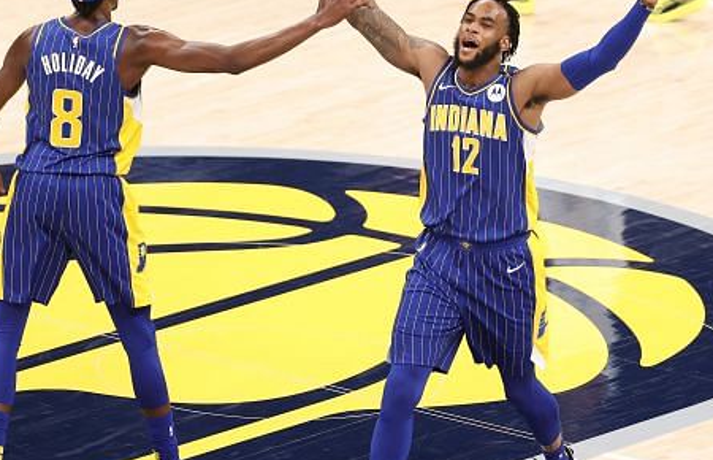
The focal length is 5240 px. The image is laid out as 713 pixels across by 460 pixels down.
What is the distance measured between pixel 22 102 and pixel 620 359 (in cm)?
778

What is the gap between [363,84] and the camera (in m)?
27.8

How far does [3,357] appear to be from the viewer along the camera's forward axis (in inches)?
701

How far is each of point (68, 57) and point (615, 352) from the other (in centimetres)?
415

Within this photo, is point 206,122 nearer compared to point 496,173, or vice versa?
point 496,173

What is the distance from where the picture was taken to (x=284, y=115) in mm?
26840

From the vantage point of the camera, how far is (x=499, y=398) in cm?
2013

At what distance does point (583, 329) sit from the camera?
21.5 meters

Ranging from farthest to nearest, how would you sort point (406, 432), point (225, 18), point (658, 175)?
point (225, 18) > point (658, 175) > point (406, 432)

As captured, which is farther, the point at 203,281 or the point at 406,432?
the point at 203,281

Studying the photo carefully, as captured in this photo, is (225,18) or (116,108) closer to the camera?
(116,108)

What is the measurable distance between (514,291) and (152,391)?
1510 millimetres

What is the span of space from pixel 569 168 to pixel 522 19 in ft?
15.0

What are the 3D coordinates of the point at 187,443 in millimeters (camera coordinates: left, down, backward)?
(623, 788, -19392)

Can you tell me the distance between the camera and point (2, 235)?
1779cm

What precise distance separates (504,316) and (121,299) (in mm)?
1463

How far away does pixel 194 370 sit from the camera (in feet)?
67.9

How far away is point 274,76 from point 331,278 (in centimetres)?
572

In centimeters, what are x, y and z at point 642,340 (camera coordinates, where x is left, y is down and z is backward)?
(-115, 44, -2115)

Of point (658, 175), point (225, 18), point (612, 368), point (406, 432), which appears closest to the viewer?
point (406, 432)

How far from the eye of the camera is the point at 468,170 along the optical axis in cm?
1698

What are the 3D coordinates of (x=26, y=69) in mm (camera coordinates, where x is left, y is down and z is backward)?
(1110, -541, -17649)

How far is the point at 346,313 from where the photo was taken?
2177cm
